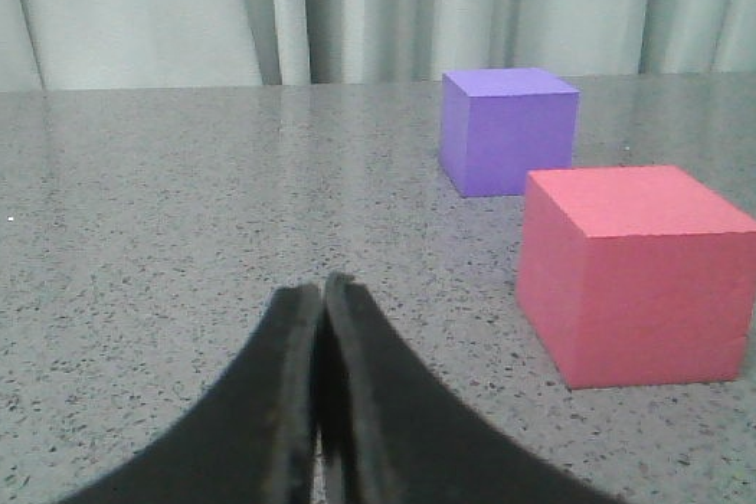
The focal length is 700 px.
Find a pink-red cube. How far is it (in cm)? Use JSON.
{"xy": [642, 264], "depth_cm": 22.9}
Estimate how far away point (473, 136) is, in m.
0.39
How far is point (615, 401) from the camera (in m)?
0.24
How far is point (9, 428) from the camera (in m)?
0.23
